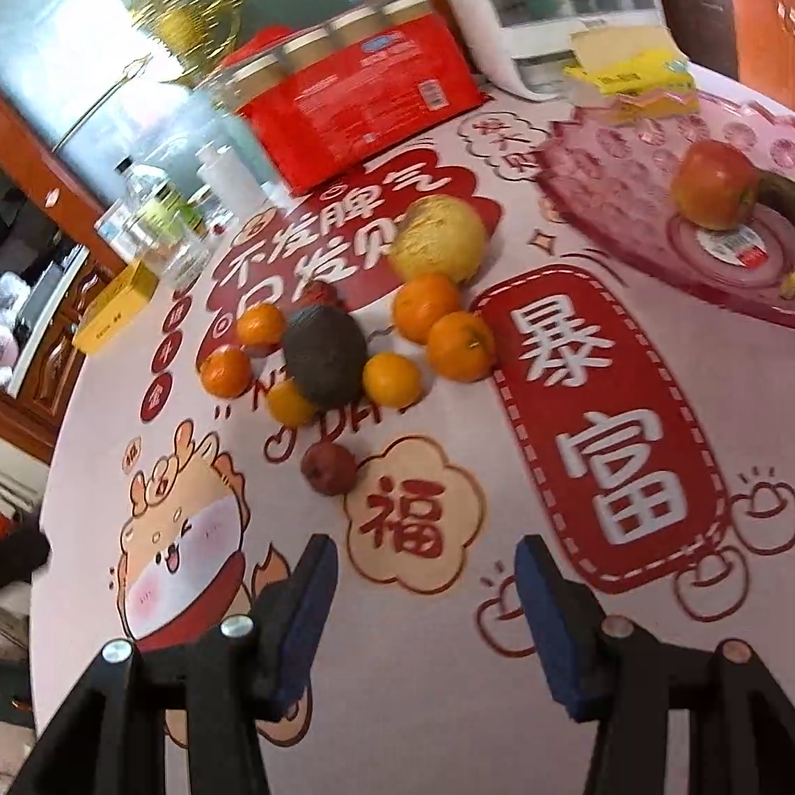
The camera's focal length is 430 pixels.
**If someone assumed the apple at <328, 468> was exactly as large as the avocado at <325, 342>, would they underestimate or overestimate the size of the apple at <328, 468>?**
overestimate

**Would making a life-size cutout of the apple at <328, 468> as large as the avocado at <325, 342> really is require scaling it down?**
no

